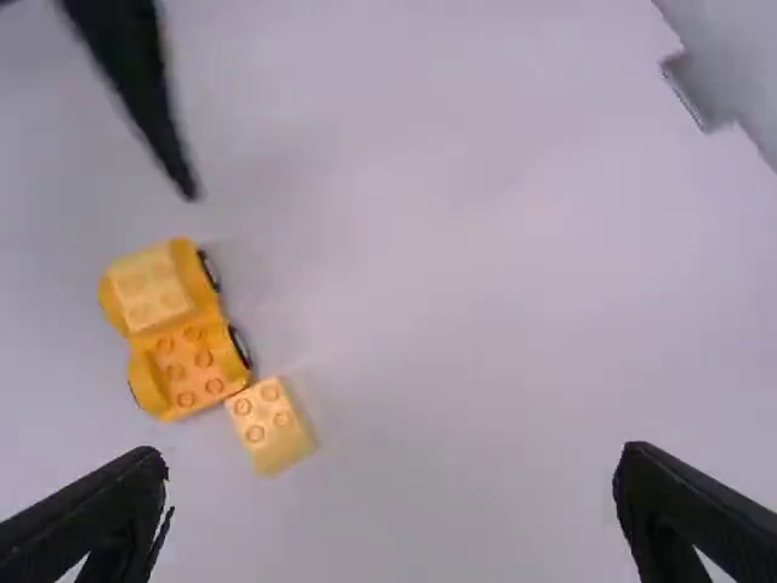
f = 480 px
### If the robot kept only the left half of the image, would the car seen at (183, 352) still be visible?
yes

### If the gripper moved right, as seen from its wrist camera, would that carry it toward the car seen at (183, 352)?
no

